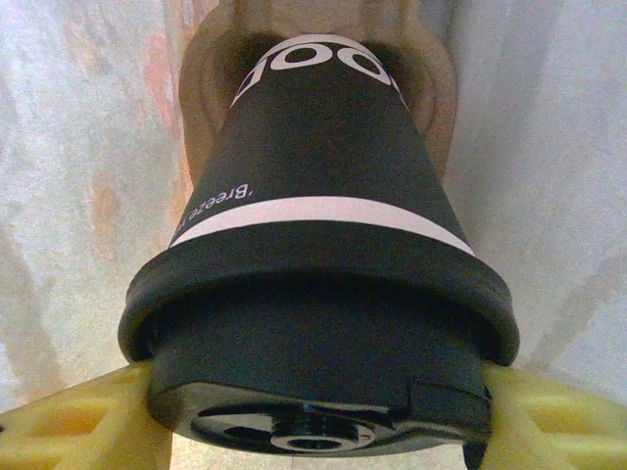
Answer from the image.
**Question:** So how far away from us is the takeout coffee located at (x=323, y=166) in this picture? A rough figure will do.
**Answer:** 8 centimeters.

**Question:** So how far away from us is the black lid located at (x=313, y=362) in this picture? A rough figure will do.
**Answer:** 6 centimeters.

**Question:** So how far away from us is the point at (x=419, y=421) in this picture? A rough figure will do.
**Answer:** 6 centimeters.

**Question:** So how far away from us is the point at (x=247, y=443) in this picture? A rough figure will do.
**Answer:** 10 centimeters.

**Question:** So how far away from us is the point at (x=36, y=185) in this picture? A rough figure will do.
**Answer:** 23 centimeters.

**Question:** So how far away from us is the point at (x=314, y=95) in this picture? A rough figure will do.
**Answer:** 11 centimeters.

